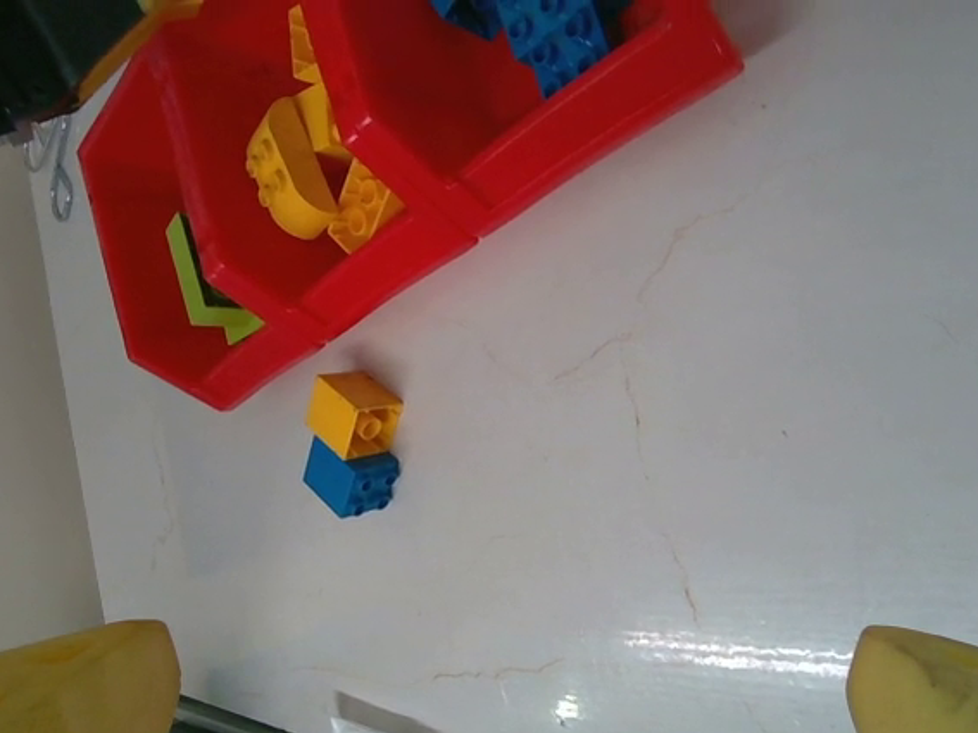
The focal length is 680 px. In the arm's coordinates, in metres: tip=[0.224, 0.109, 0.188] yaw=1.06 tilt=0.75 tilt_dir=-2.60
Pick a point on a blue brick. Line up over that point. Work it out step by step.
Blue brick: at (356, 487)
Going straight down, the gripper lands at: (839, 462)
Error right in the image ~ -0.226 m
Error up in the image ~ -0.038 m
Image right, in the arm's axes = (cos(yaw), sin(yaw)) = (cos(1.06), sin(1.06)) = (0.489, 0.872)
Image up, in the arm's axes = (-sin(yaw), cos(yaw)) = (-0.872, 0.489)
Move = error right * image right + error up * image up = -0.226 * (0.489, 0.872) + (-0.038) * (-0.872, 0.489) = (-0.077, -0.216) m
Goal = tip + move = (0.224, 0.109) + (-0.077, -0.216) = (0.147, -0.107) m
Length of the move = sqrt((-0.077)**2 + (-0.216)**2) = 0.229 m
Already lined up (within 0.02 m)? 0.229 >= 0.02, so no
